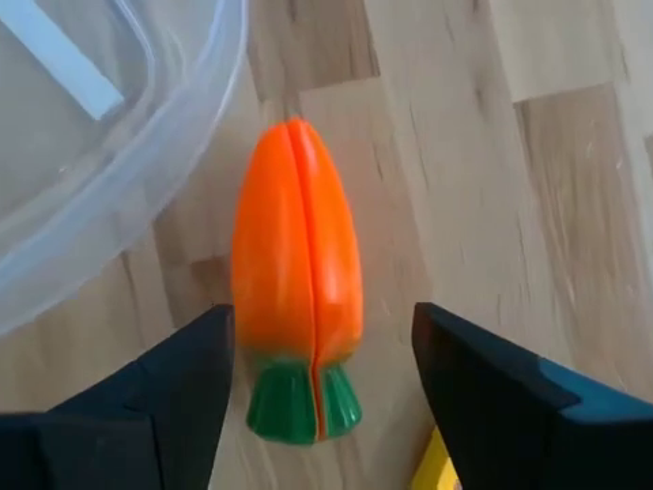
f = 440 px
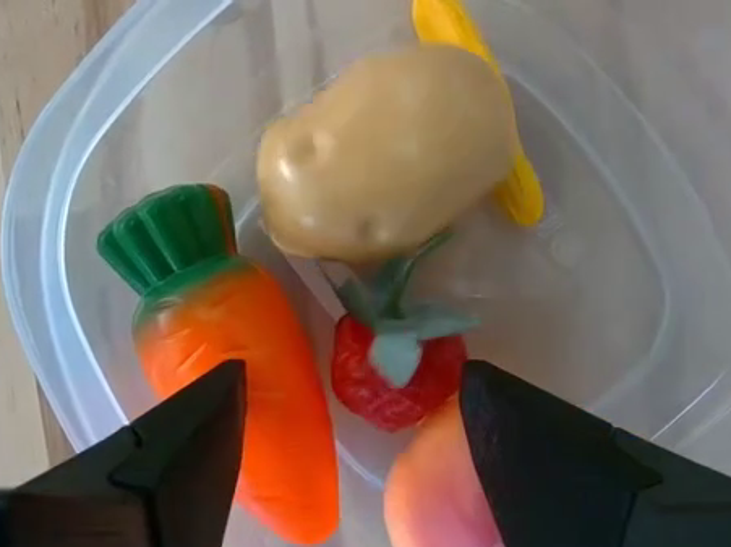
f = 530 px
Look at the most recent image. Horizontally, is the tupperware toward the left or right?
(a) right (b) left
a
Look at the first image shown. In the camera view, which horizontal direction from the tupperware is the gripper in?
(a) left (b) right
b
